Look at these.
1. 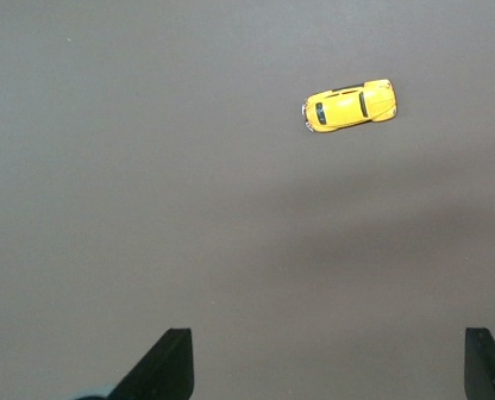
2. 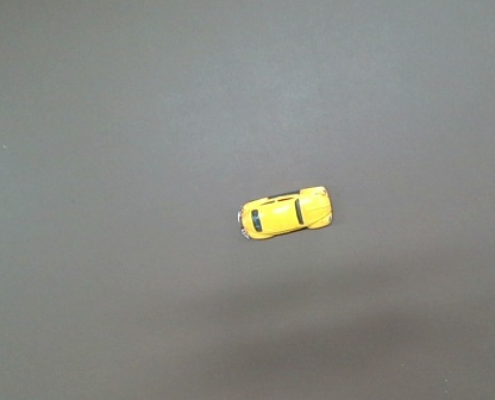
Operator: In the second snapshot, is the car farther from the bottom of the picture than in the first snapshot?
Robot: no
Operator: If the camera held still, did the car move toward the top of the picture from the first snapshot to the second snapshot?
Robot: no
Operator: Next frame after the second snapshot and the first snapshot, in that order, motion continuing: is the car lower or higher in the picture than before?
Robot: higher
